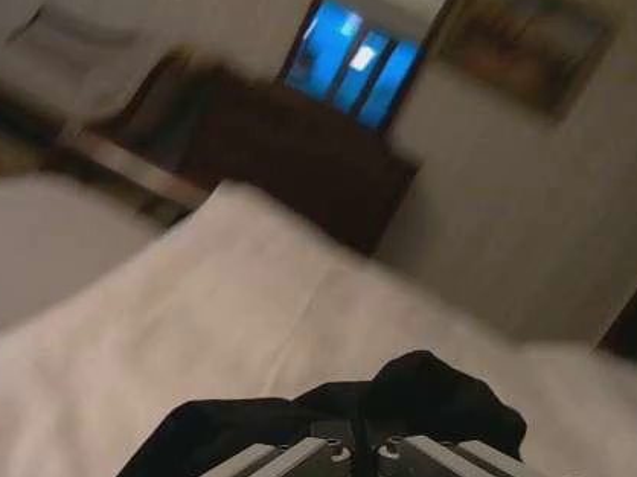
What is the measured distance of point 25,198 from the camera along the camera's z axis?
4.844ft

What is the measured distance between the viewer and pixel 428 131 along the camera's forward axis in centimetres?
349.1

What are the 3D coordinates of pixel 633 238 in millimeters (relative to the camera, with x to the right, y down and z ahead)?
(1834, 3, 3495)

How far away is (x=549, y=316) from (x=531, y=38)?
159.7 centimetres

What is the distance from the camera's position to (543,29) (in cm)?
332.5

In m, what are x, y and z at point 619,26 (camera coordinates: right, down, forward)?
(1.603, -1.123, 3.287)

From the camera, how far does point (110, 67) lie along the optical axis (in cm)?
323.9

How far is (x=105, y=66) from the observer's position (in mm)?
3292

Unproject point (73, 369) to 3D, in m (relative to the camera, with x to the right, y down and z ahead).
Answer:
(-0.272, 0.146, 0.655)

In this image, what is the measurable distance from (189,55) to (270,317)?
2.138 metres

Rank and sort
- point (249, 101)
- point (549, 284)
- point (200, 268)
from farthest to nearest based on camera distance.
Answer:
point (549, 284)
point (249, 101)
point (200, 268)

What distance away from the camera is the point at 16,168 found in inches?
112.57

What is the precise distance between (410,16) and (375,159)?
87.3 cm

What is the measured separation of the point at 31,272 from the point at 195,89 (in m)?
2.238

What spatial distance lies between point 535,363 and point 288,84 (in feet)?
7.566

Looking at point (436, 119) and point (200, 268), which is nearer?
point (200, 268)

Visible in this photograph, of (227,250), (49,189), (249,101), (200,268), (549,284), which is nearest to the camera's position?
(200,268)

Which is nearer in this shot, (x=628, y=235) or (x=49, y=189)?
(x=49, y=189)

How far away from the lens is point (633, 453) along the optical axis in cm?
117.8

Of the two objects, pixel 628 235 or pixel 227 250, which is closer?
pixel 227 250

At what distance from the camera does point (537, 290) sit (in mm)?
3606

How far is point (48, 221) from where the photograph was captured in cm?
141.5

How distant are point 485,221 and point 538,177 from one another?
1.262 feet
